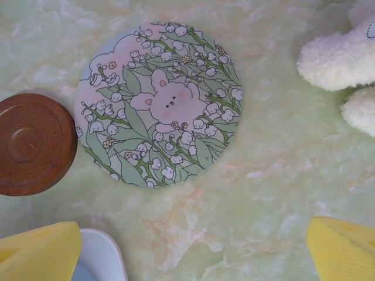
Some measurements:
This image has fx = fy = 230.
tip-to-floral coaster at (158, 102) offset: 33 millimetres to the left, 8 millimetres up, 165 millimetres forward.
